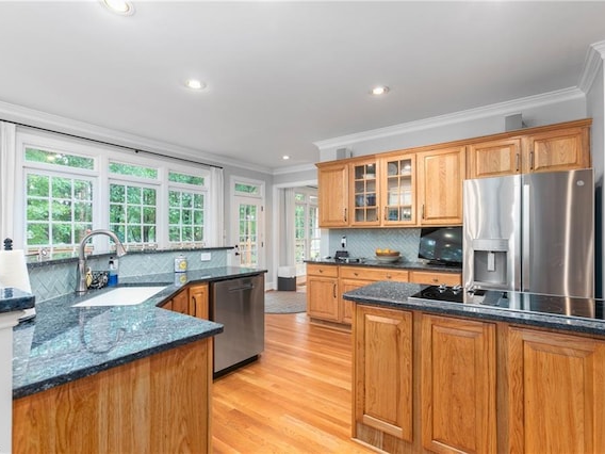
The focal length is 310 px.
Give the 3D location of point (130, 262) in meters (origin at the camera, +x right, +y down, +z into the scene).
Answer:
(-1.46, 0.30, 2.62)

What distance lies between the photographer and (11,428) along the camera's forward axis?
74 centimetres

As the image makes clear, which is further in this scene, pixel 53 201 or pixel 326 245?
pixel 326 245

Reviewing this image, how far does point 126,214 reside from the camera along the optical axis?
178 inches

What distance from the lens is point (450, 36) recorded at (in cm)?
225

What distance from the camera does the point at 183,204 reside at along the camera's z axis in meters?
5.35

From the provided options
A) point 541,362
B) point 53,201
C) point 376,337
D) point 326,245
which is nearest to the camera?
point 541,362

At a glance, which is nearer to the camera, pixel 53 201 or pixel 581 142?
pixel 581 142

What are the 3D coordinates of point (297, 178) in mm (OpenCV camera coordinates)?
(-112, -1028, 6675)

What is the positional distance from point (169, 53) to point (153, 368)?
235 centimetres

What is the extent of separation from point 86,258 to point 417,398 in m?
2.27

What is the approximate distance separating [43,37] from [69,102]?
130 cm

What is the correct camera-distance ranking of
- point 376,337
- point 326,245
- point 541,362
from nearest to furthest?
point 541,362 → point 376,337 → point 326,245

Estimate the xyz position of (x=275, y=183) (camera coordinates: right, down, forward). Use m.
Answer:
(-0.62, -0.97, 7.04)

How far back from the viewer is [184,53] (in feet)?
7.94

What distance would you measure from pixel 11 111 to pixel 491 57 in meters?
4.76

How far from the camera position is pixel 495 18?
206 centimetres

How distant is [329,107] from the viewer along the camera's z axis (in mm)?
3489

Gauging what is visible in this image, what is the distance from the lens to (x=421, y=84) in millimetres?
2992

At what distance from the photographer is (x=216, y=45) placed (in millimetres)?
2315

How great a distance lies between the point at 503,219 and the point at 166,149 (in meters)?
4.66

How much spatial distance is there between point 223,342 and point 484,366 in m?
2.05

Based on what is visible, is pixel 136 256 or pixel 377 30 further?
pixel 136 256
